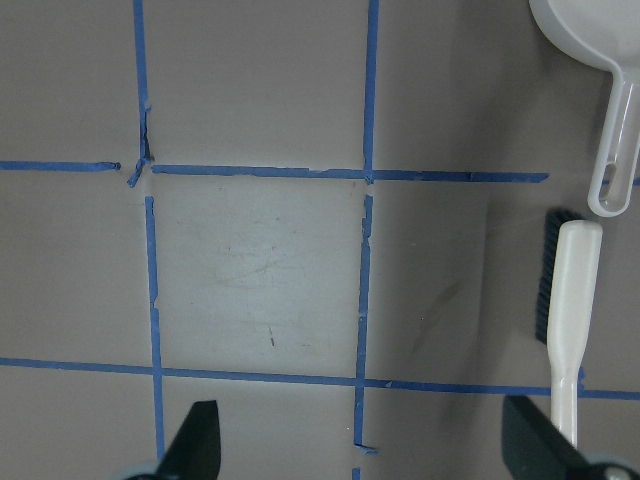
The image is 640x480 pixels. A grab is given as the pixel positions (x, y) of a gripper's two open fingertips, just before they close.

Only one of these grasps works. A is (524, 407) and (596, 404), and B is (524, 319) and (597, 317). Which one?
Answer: B

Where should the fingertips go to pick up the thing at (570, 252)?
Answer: [[526, 333], [596, 296]]

